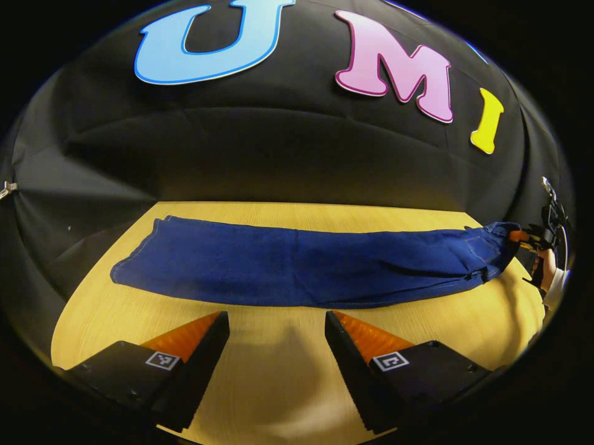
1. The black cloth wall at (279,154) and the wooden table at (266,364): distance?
Best guess: 40.1 centimetres.
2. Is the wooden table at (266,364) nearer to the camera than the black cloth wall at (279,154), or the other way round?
The nearer one is the wooden table.
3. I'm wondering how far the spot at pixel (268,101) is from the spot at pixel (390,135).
Just about 26.5 centimetres.
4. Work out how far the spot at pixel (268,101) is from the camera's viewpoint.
Roughly 28.4 centimetres from the viewpoint.
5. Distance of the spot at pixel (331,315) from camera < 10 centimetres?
nope
